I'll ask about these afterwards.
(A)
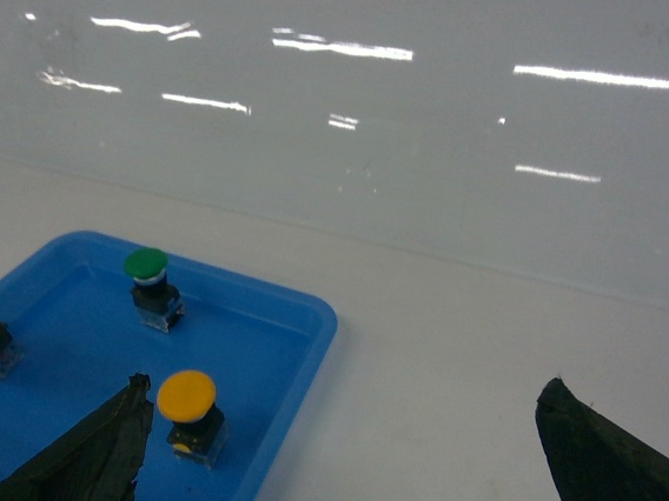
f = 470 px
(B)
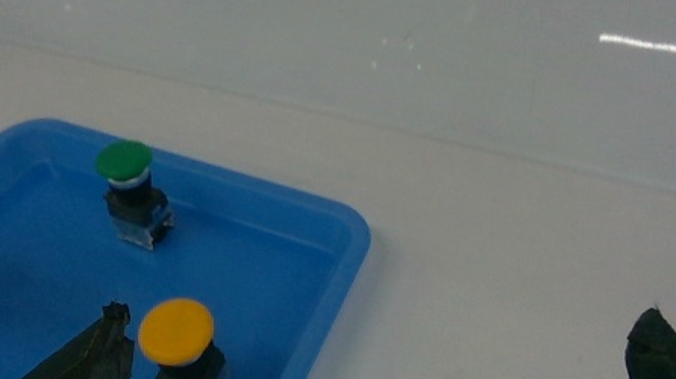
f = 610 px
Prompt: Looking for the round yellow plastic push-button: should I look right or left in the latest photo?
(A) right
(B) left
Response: (B)

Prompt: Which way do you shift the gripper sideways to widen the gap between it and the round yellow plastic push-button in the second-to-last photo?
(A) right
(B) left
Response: (A)

